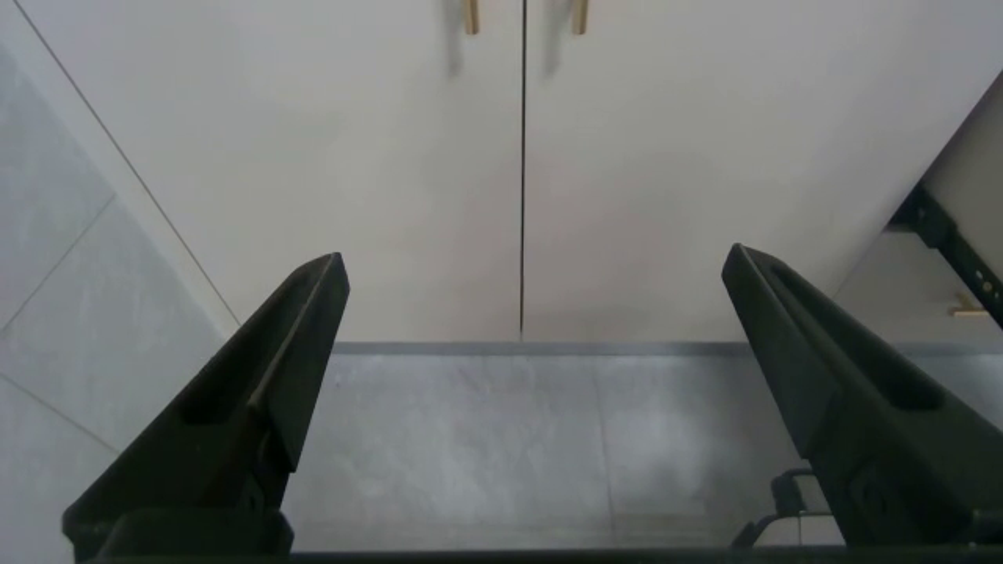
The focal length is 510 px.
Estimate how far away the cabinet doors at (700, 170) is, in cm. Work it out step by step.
True size: about 41.8 cm
Opposite edges: (527, 170), (925, 170)
Size in pixels = 925 - 527 = 398 px
Depth = focal length * true size / size in pixels = 510 * 41.8 / 398 = 53.6 cm
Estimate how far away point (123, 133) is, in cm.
49.2
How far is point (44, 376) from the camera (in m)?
0.47
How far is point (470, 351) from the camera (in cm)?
92.7
